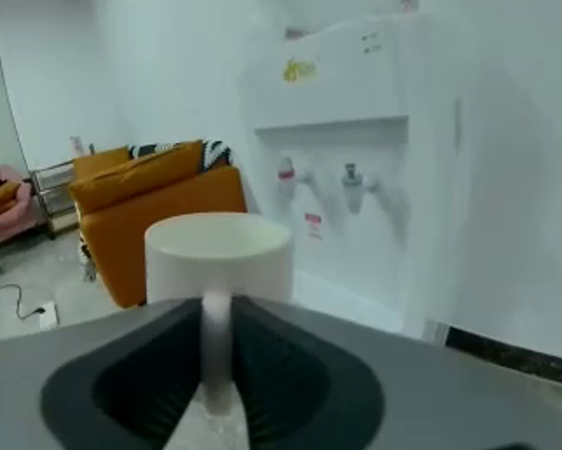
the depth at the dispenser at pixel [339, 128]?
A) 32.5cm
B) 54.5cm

A)

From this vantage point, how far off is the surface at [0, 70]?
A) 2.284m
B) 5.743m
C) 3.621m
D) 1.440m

D)

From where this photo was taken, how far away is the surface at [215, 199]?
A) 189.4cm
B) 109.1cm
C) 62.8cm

B)

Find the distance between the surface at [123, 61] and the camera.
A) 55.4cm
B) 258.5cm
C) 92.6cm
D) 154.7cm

D)

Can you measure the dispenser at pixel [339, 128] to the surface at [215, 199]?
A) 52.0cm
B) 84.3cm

B)

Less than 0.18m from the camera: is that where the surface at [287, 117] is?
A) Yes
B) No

B)

